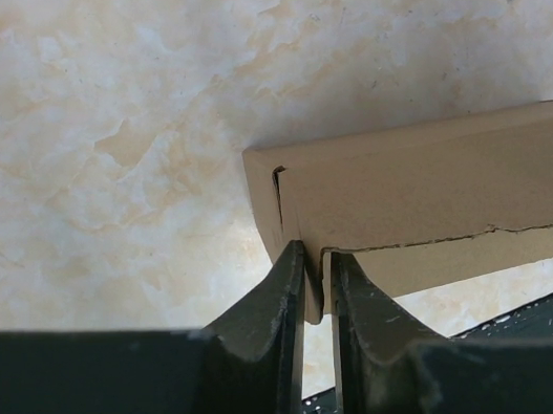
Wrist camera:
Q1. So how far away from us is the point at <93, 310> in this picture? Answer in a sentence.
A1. In camera coordinates, the point at <93, 310> has a depth of 0.350m.

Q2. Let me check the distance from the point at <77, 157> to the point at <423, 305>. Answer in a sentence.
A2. The point at <423, 305> lies at a distance from the point at <77, 157> of about 0.297m.

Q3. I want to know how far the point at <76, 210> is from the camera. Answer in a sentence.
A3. The picture puts the point at <76, 210> at a depth of 0.336m.

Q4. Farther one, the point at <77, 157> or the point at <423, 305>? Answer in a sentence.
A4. Between the point at <77, 157> and the point at <423, 305>, the object deeper in the scene is the point at <423, 305>.

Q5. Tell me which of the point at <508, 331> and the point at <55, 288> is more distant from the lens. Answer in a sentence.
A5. Depth comparison of the point at <508, 331> and the point at <55, 288>: the farther is the point at <508, 331>.

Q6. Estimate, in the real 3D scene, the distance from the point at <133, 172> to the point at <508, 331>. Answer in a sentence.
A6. In the real scene, the point at <133, 172> and the point at <508, 331> are separated by 0.349m, point to point.

